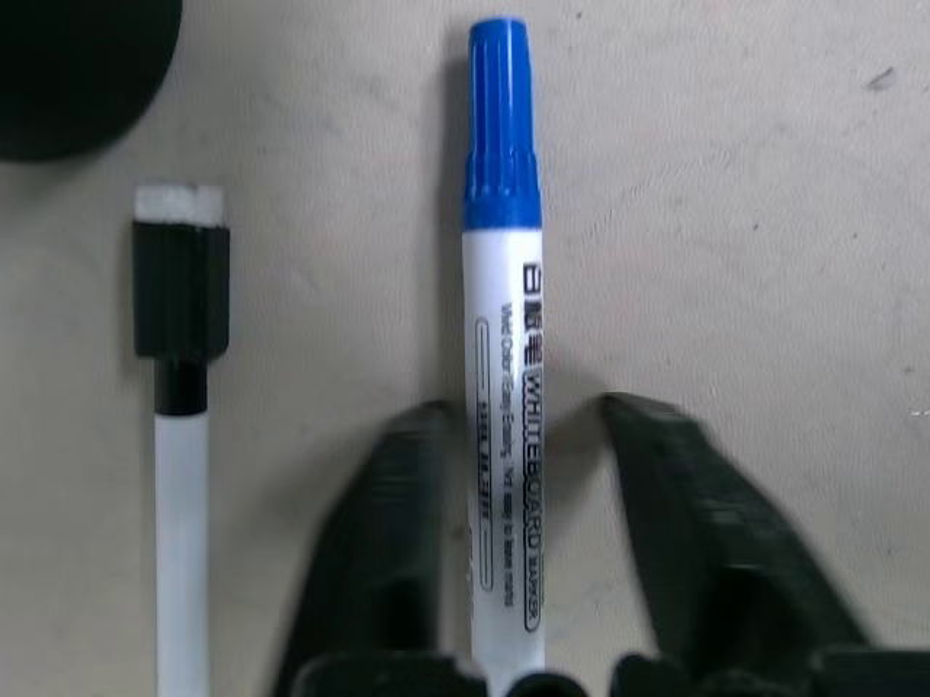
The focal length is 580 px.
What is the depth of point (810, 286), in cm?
10.3
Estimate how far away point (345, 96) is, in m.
0.100
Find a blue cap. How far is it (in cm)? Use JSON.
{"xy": [502, 145], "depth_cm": 9.4}
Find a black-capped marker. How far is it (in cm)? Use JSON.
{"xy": [182, 437], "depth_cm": 10.6}
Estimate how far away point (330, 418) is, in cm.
11.0
